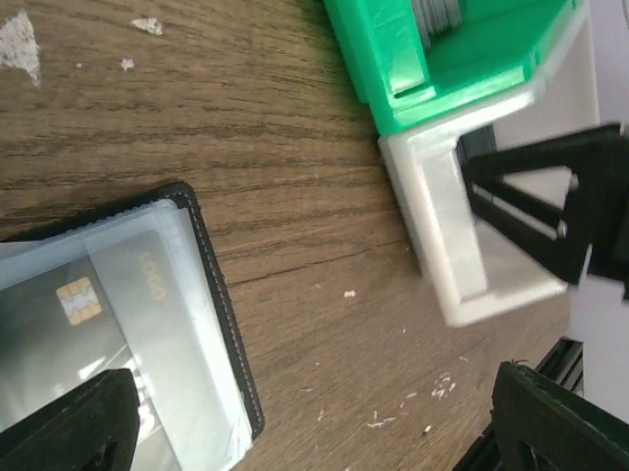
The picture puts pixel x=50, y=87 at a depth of 4.8 in.
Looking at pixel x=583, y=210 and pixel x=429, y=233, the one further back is pixel x=429, y=233.
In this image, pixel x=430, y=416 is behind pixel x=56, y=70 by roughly 6.7 in.
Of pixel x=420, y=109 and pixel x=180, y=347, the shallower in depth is pixel x=180, y=347.
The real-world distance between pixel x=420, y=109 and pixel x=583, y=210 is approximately 3.2 in.
